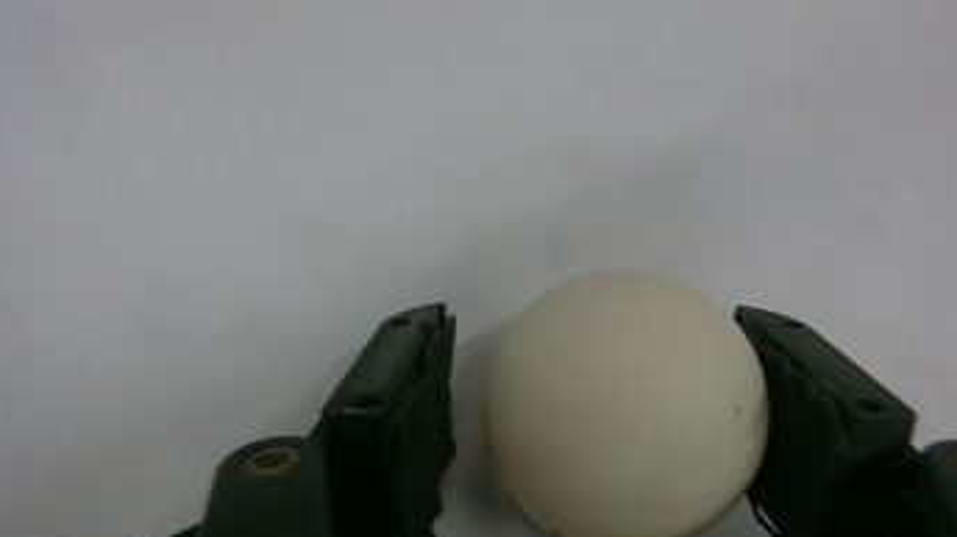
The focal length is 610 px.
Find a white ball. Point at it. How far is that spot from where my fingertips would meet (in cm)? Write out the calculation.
Where the fingertips would meet: pixel (585, 374), depth ≈ 11.4 cm
White ball: pixel (627, 396), depth ≈ 7.5 cm
Forward = object depth − fingertip depth = 7.5 − 11.4 = -3.9 cm
Right of the fingertips ≈ 0.2 cm
Down from the fingertips ≈ 0.0 cm
Straight-line distance = √(forward² + right² + down²) = √((-3.9)² + 0.2² + 0.0²) = 3.9 cm
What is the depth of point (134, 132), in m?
0.129
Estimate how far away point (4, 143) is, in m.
0.128
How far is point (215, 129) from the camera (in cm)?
13.0
